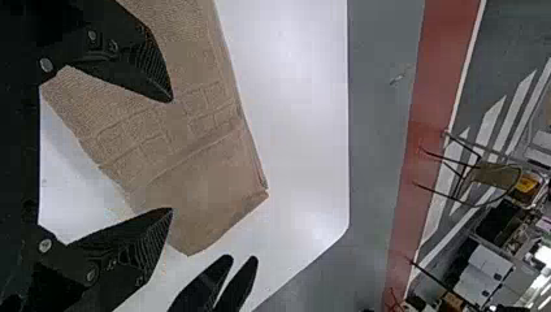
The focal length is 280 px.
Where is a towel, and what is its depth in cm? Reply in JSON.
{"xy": [173, 150], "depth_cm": 32.1}
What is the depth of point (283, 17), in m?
0.350
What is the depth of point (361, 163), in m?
2.290
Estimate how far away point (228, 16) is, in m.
0.309
